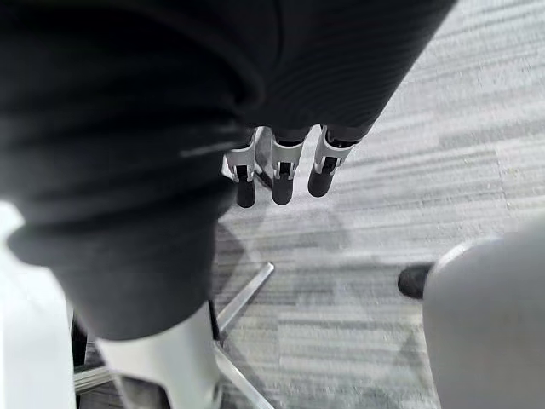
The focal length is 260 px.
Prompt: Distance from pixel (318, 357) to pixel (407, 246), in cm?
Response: 30.2 cm

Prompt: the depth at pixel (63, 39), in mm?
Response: 36 mm

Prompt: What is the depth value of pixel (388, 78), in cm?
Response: 6.4 cm

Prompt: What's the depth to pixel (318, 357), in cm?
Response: 55.3 cm

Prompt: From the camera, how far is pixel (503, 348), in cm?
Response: 14.9 cm

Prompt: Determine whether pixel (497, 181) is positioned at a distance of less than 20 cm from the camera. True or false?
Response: False

